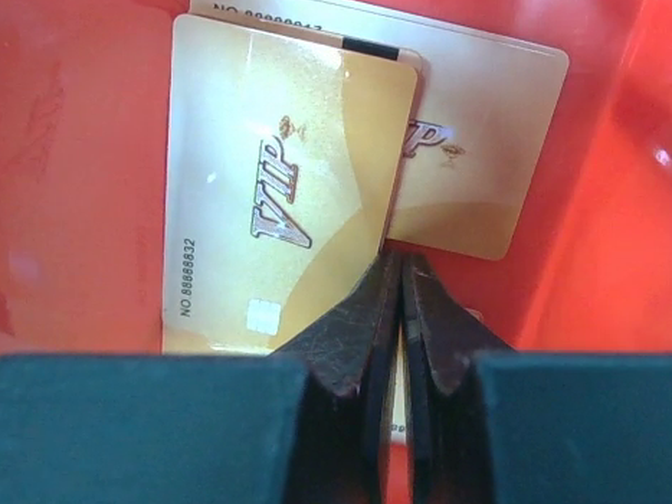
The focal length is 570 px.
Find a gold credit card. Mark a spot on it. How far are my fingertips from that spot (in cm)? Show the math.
Where the fingertips would meet: pixel (398, 264), depth ≈ 14.9 cm
Gold credit card: pixel (289, 126), depth ≈ 14.0 cm
Ahead = object depth - fingertip depth = 14.0 - 14.9 = -0.9 cm
Right of the fingertips ≈ -2.7 cm
Down from the fingertips ≈ -3.5 cm
Total distance = sqrt(ahead^2 + right^2 + down^2) = sqrt((-0.9)^2 + (-2.7)^2 + (-3.5)^2) = 4.5 cm
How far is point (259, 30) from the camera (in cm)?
13.1
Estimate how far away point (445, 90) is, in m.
0.137
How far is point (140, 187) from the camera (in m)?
0.146
